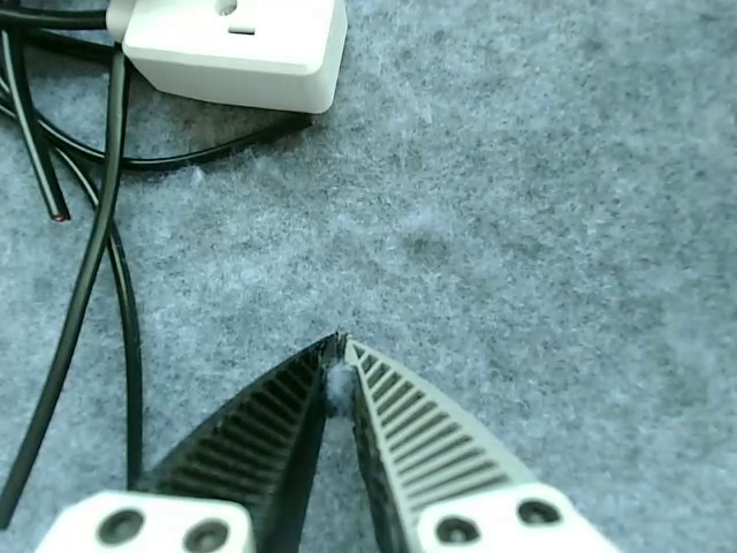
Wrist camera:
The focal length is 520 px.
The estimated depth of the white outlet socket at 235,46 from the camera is 12.9 cm.
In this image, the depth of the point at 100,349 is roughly 15.6 cm.
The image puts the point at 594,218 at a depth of 14.8 cm.
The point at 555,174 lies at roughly 15.0 cm from the camera.
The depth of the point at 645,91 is 15.2 cm.
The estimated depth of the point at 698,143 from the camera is 14.9 cm.
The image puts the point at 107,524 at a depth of 7.2 cm.
